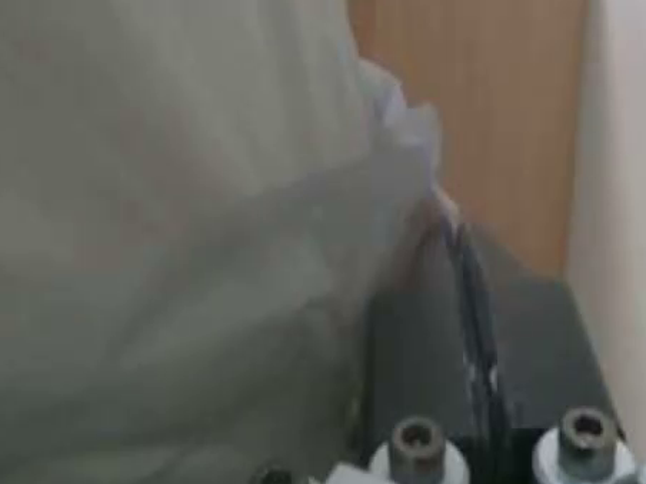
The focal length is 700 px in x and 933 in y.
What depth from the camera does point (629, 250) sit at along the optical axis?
555mm

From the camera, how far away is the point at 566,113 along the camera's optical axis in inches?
20.81

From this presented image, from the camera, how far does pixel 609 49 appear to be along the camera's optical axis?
0.528 m

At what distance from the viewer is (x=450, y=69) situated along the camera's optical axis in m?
0.338

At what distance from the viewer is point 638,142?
1.743 ft

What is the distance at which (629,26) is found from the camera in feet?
1.693

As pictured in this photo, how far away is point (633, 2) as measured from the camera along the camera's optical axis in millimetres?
510

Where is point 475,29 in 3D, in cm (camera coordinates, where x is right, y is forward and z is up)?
(8.0, 35.5, 8.3)

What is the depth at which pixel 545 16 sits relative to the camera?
0.450m

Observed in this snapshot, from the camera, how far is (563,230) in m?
0.566

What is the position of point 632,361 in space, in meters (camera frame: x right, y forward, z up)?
(0.269, 0.575, -0.078)
